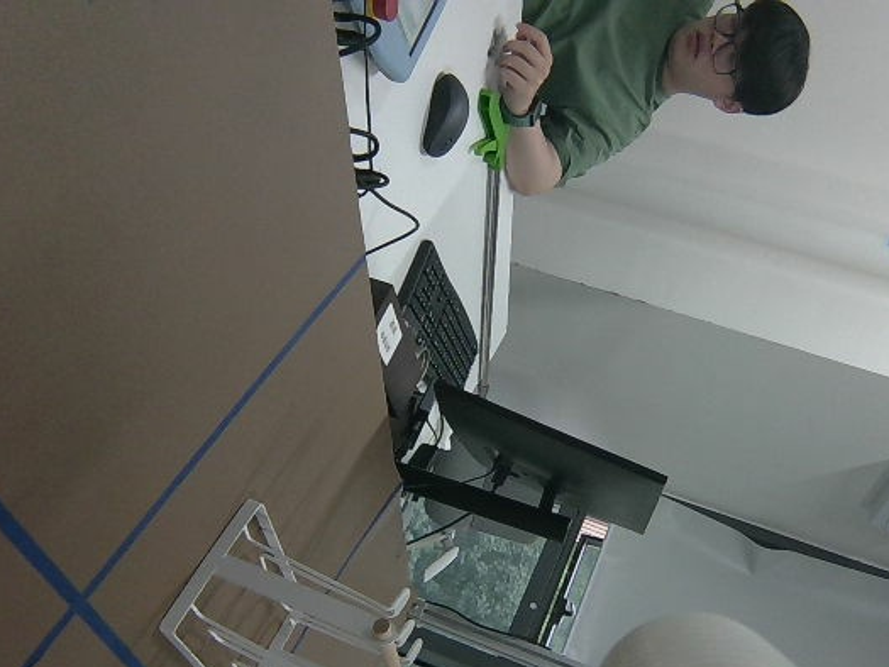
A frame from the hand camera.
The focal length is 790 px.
Which of the dark monitor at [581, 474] or the mouse sits with a smaller gap to the image's lower border? The dark monitor.
If pixels are streamed from the bottom row upward, does the dark monitor arrive before the mouse? Yes.
Suppose the dark monitor gets bumped rightward in the photo. Does that move it toward the centre? No.
